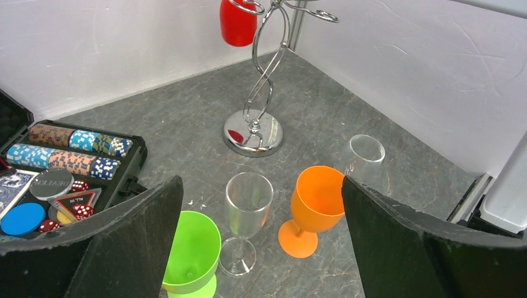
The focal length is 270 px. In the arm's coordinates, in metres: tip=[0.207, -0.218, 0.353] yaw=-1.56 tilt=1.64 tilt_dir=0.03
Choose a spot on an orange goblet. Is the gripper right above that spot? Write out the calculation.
Orange goblet: pixel (320, 195)
Going straight down, the gripper lands: below the image
Offset right in the image: about 0.121 m
Offset up in the image: about 0.152 m
Image right, in the arm's axes = (cos(yaw), sin(yaw)) = (cos(-1.56), sin(-1.56)) = (0.011, -1.000)
Image up, in the arm's axes = (-sin(yaw), cos(yaw)) = (1.000, 0.011)
Move = offset right * image right + offset up * image up = 0.121 * (0.011, -1.000) + 0.152 * (1.000, 0.011) = (0.153, -0.119) m
Goal = tip + move = (0.207, -0.218) + (0.153, -0.119) = (0.360, -0.337) m
Distance to move = sqrt(0.153^2 + (-0.119)^2) = 0.194 m
Lined up (within 0.02 m)? 0.194 >= 0.02, so no
